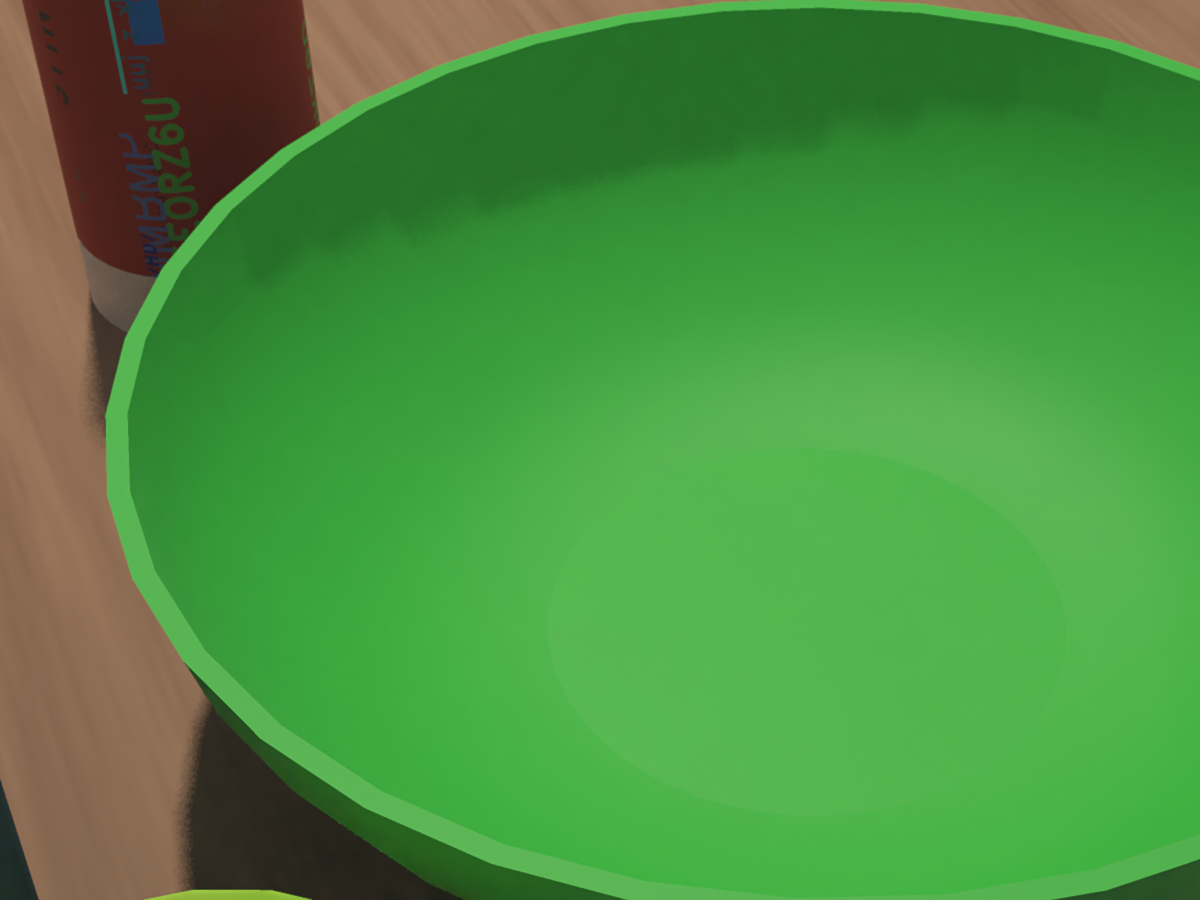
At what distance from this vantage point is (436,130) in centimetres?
38.2

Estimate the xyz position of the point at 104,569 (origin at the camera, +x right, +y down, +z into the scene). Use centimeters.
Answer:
(-8.1, 1.9, 37.4)

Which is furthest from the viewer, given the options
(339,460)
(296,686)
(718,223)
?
(718,223)

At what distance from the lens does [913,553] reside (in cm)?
36.3

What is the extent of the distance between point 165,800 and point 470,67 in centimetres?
13.1

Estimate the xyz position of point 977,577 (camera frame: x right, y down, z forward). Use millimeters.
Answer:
(59, 20, 358)

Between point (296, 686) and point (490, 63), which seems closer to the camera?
point (296, 686)

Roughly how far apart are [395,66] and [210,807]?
20.5cm

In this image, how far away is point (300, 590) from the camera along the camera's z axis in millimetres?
338

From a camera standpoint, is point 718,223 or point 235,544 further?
point 718,223

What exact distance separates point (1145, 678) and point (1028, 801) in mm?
30

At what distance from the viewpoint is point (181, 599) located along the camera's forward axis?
304 millimetres

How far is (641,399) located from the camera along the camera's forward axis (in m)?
0.39

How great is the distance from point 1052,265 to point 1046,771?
9.9 centimetres

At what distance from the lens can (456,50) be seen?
0.49 meters

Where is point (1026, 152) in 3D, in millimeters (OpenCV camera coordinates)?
(72, -50, 390)

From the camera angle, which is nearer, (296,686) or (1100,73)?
(296,686)

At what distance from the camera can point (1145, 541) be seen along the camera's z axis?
1.178ft

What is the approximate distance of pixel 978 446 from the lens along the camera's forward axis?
1.247ft

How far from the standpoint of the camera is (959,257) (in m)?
0.39

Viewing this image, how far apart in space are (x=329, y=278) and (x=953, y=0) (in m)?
0.19

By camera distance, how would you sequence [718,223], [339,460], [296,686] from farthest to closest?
[718,223] > [339,460] > [296,686]

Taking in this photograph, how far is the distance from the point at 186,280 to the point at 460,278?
0.06 meters
